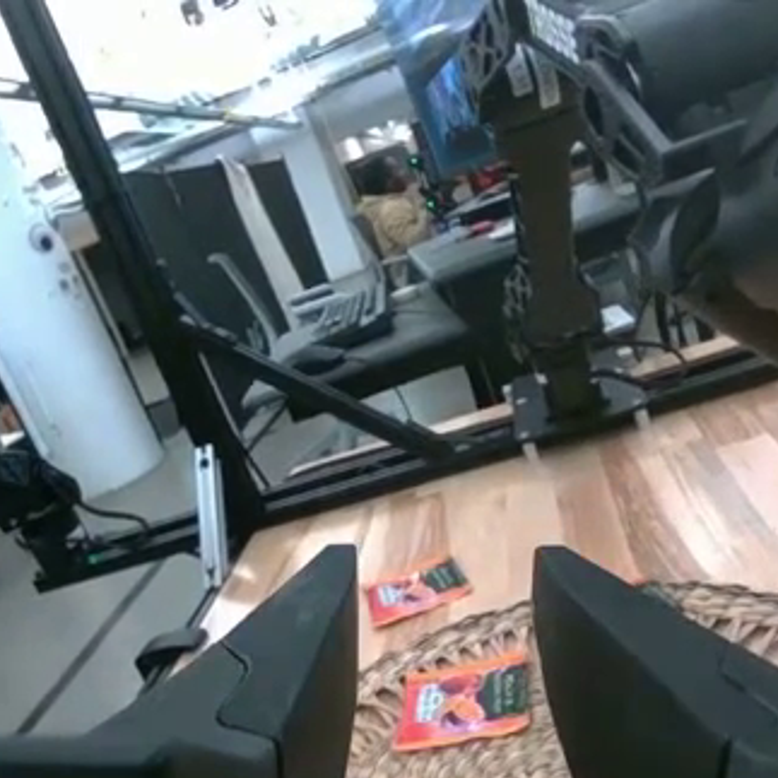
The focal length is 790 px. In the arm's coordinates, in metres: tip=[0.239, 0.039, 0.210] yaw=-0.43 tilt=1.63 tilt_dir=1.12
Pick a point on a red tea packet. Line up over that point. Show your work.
Red tea packet: pixel (468, 702)
Where the gripper would land: below the image
Error right in the image ≈ -0.025 m
Error up in the image ≈ 0.273 m
Image right, in the arm's axes = (cos(yaw), sin(yaw)) = (cos(-0.43), sin(-0.43)) = (0.909, -0.417)
Image up, in the arm's axes = (-sin(yaw), cos(yaw)) = (0.417, 0.909)
Move = error right × image right + error up × image up = -0.025 × (0.909, -0.417) + 0.273 × (0.417, 0.909) = (0.091, 0.259) m
Goal = tip + move = (0.239, 0.039) + (0.091, 0.259) = (0.330, 0.298) m
Distance to move = √(0.091² + 0.259²) = 0.275 m
Lined up before the move (within 0.02 m)? 0.275 ≥ 0.02, so no
